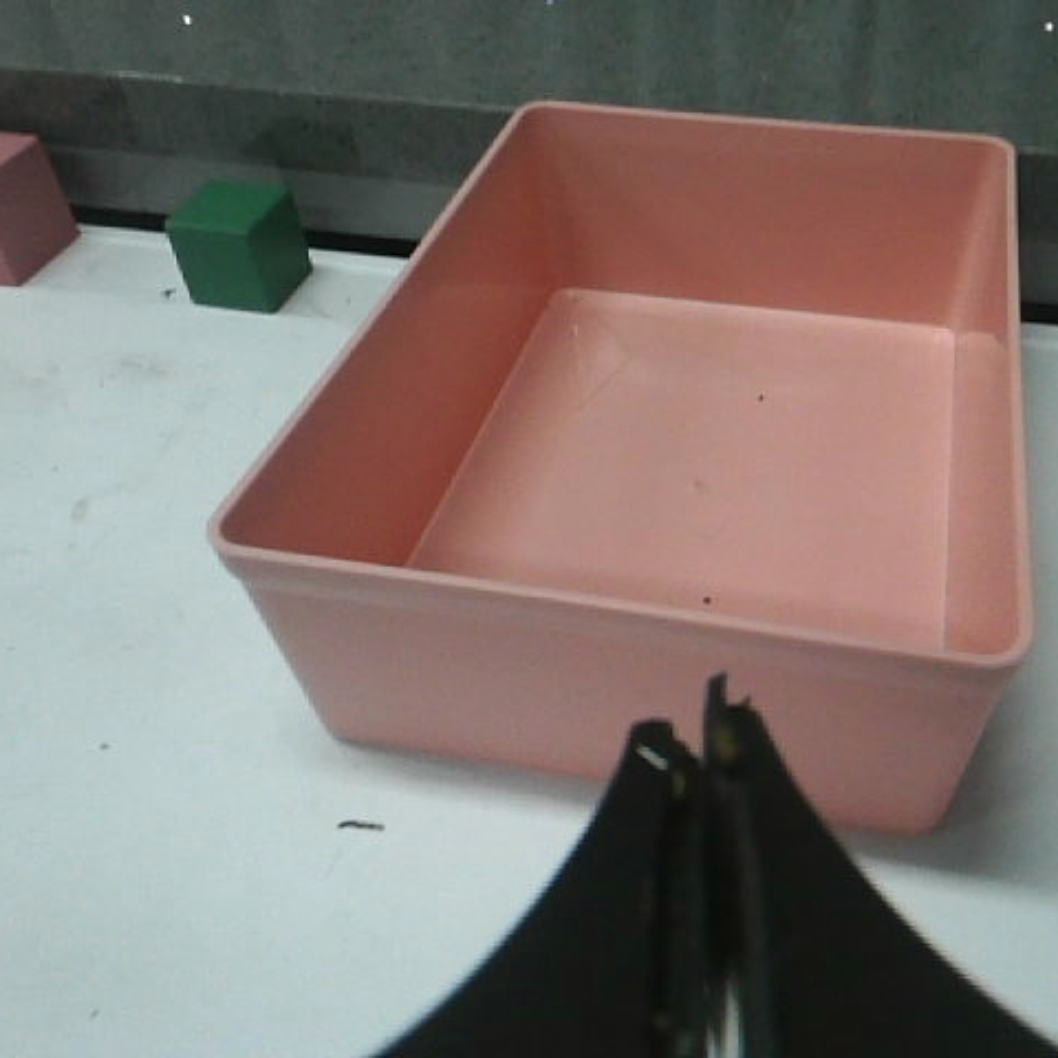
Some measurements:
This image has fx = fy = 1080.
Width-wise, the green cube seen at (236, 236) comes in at 6.5 cm.
